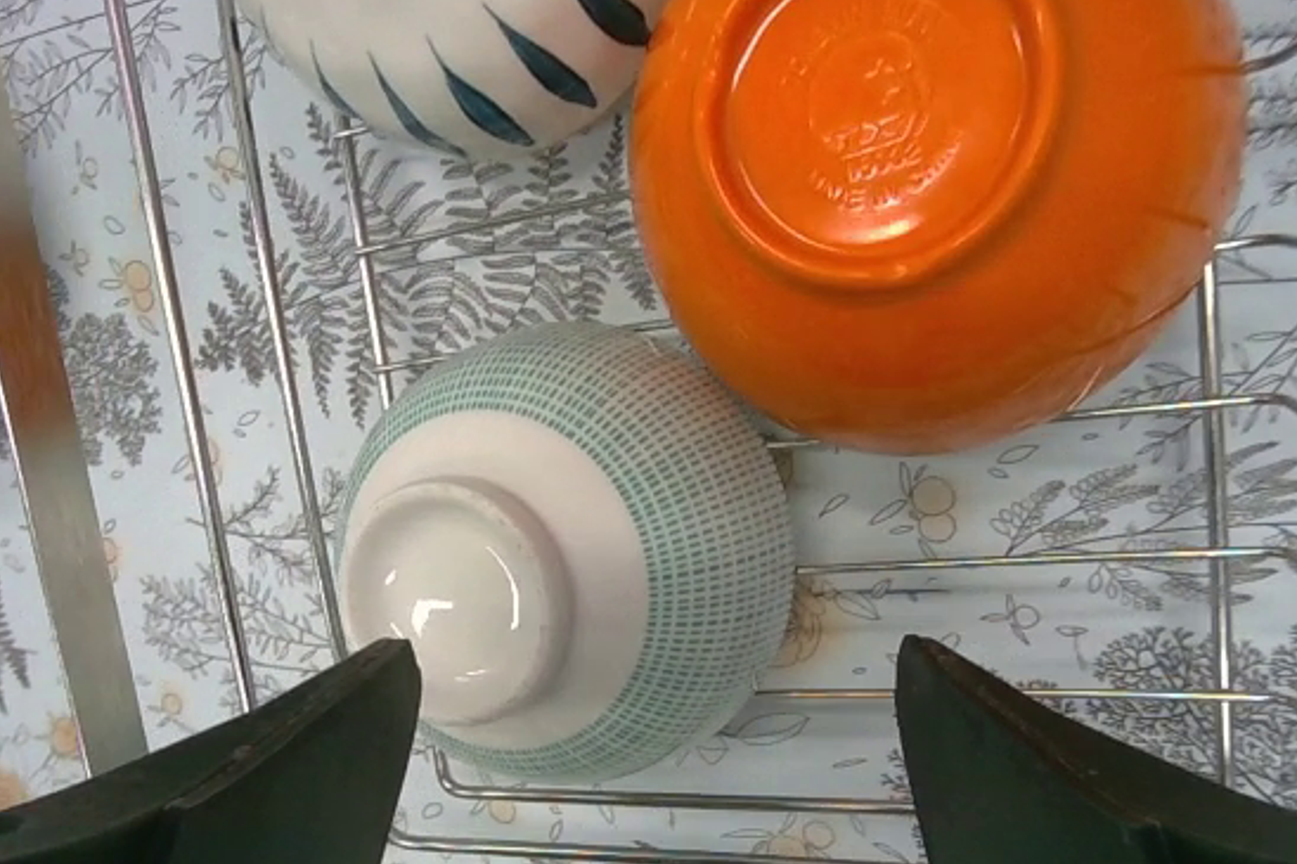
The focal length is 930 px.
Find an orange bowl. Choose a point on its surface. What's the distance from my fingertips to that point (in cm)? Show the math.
Where the fingertips would meet: pixel (654, 658), depth ≈ 14.9 cm
Orange bowl: pixel (933, 185), depth ≈ 13.7 cm
Ahead = object depth - fingertip depth = 13.7 - 14.9 = -1.2 cm
Right of the fingertips ≈ 4.1 cm
Down from the fingertips ≈ -7.1 cm
Distance = sqrt(ahead^2 + right^2 + down^2) = sqrt((-1.2)^2 + 4.1^2 + (-7.1)^2) = 8.3 cm
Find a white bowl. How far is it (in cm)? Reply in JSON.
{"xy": [564, 514], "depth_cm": 17.5}
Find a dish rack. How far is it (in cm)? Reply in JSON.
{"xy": [60, 564], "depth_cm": 17.5}
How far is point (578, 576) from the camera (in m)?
0.17
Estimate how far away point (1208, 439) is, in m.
0.20
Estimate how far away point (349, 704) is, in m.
0.12
